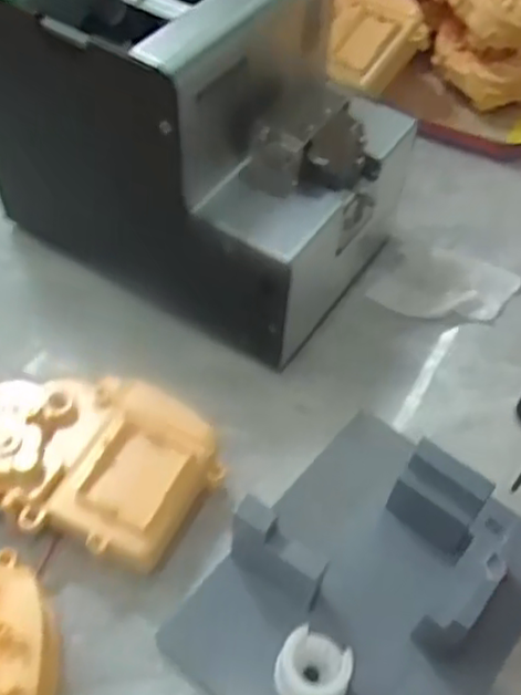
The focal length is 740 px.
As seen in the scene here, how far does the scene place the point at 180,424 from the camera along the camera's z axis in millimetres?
318

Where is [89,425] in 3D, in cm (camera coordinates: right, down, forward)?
(-7.2, 3.3, 31.5)

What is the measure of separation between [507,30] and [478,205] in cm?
11.0

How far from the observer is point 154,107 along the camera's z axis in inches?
11.40

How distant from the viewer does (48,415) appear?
0.314 metres

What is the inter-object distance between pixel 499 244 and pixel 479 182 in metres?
0.057

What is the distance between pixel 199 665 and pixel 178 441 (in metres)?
0.088

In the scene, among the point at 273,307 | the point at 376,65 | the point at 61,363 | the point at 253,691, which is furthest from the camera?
the point at 376,65

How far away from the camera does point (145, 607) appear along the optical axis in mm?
297

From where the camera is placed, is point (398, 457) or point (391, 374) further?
point (391, 374)

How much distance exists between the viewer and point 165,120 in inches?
11.46

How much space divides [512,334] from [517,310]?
0.053 feet

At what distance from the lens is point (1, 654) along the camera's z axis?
254 millimetres

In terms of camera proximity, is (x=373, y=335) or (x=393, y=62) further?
(x=393, y=62)

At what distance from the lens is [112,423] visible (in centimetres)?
31.4

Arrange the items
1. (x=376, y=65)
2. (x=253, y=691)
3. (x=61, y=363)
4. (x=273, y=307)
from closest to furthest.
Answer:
(x=253, y=691) → (x=273, y=307) → (x=61, y=363) → (x=376, y=65)

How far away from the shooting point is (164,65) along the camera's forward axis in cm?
27.6

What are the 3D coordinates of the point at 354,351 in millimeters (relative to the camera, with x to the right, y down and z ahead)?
(48, 2, 380)

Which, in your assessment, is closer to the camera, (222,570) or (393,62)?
(222,570)

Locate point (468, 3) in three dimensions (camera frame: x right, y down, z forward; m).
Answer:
(0.129, -0.213, 0.457)

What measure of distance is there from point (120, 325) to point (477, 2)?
0.981 feet

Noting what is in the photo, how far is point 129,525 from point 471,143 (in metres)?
0.334

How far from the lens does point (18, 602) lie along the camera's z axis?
0.270 meters
